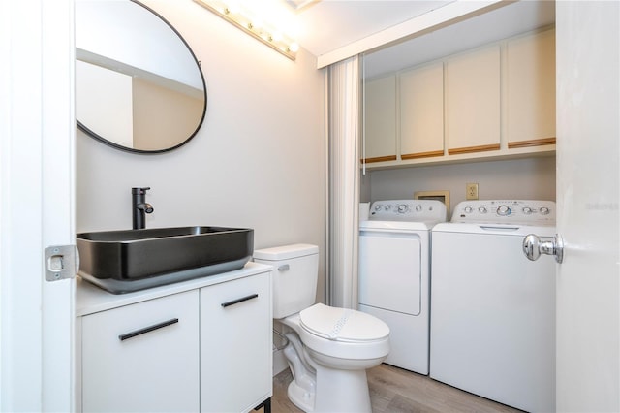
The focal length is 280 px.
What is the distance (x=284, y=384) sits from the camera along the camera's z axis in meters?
1.73

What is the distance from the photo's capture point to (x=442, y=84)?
7.15 ft

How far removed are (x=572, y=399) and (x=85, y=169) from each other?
155 cm

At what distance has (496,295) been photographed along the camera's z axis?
160 cm

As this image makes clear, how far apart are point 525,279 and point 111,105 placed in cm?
214

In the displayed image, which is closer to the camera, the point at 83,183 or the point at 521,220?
the point at 83,183

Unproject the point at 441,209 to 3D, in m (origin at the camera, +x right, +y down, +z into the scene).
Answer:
(1.02, 0.03, 2.21)

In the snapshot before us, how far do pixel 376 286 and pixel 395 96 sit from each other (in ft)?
5.13

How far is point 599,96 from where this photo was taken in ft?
1.37

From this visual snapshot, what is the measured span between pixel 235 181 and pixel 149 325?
2.86ft

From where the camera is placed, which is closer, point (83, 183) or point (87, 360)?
point (87, 360)

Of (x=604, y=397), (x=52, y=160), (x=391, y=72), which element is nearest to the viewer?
(x=604, y=397)

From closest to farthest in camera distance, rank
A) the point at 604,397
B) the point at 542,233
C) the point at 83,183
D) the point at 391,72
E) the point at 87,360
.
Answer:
the point at 604,397
the point at 87,360
the point at 83,183
the point at 542,233
the point at 391,72

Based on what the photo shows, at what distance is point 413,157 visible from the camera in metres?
2.31

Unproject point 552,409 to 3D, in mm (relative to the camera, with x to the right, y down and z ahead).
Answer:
(1248, 1044, 1462)

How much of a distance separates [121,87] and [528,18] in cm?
228

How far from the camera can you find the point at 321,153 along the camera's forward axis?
7.14 feet

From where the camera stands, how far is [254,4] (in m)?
1.60

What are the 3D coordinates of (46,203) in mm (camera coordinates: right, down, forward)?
(-455, -6, 490)

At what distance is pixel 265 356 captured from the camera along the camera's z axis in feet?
4.02

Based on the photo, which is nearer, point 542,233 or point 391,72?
point 542,233

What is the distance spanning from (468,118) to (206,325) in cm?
214

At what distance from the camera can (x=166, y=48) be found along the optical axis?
1278mm
